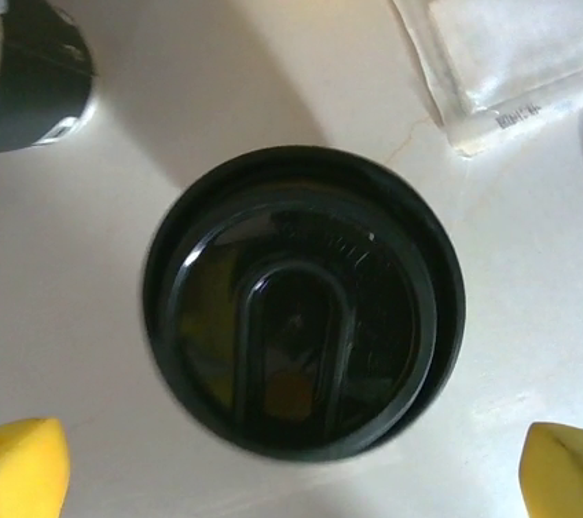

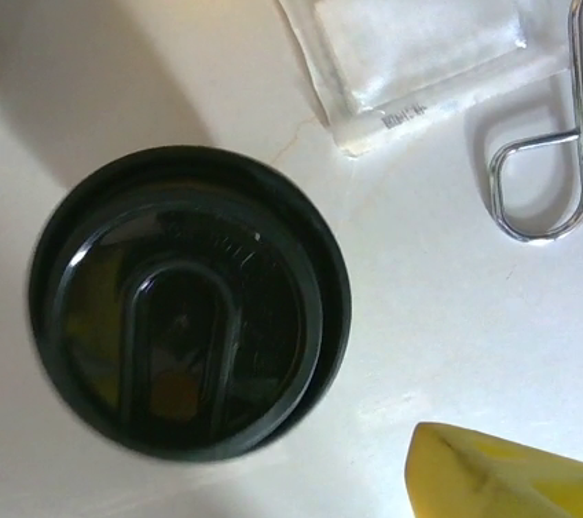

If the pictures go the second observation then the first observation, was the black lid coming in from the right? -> no
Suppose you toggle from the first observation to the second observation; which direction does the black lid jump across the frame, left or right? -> left
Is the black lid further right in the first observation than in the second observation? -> yes
